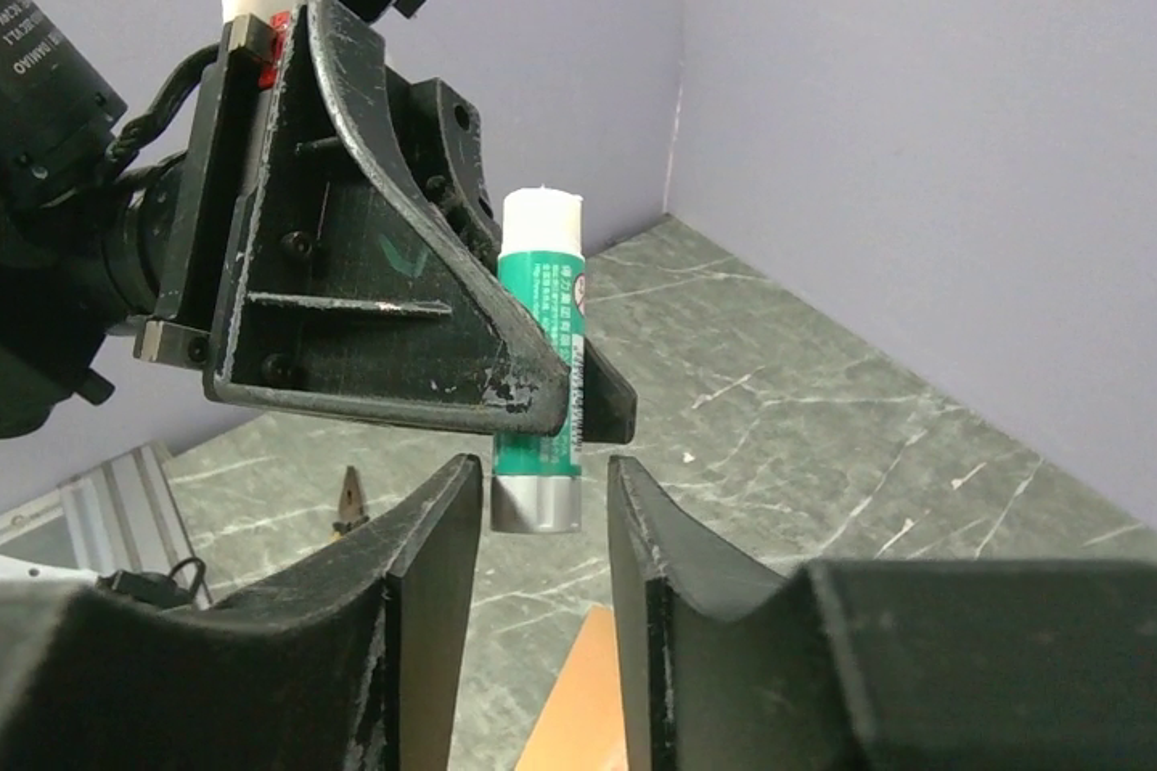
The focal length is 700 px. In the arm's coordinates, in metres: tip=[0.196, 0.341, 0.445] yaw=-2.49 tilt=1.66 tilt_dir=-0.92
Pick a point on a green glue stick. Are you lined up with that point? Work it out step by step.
Green glue stick: pixel (537, 469)
Spot straight below the gripper: (544, 469)
Error right in the image ≈ -0.001 m
Error up in the image ≈ -0.003 m
Image right, in the arm's axes = (cos(yaw), sin(yaw)) = (cos(-2.49), sin(-2.49)) = (-0.795, -0.606)
Image up, in the arm's axes = (-sin(yaw), cos(yaw)) = (0.606, -0.795)
Move = error right × image right + error up × image up = -0.001 × (-0.795, -0.606) + (-0.003) × (0.606, -0.795) = (-0.001, 0.003) m
New position = tip + move = (0.196, 0.341) + (-0.001, 0.003) = (0.195, 0.344) m
Distance to move = √((-0.001)² + 0.003²) = 0.003 m
Lined up (within 0.02 m)? 0.003 < 0.02, so yes
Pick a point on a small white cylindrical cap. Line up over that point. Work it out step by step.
Small white cylindrical cap: pixel (542, 212)
Spot straight below the gripper: (544, 469)
Error right in the image ≈ 0.001 m
Error up in the image ≈ 0.043 m
Image right, in the arm's axes = (cos(yaw), sin(yaw)) = (cos(-2.49), sin(-2.49)) = (-0.795, -0.606)
Image up, in the arm's axes = (-sin(yaw), cos(yaw)) = (0.606, -0.795)
Move = error right × image right + error up × image up = 0.001 × (-0.795, -0.606) + 0.043 × (0.606, -0.795) = (0.025, -0.035) m
New position = tip + move = (0.196, 0.341) + (0.025, -0.035) = (0.221, 0.306) m
Distance to move = √(0.025² + (-0.035)²) = 0.043 m
Lined up to begin with (within 0.02 m)? 0.043 ≥ 0.02, so no
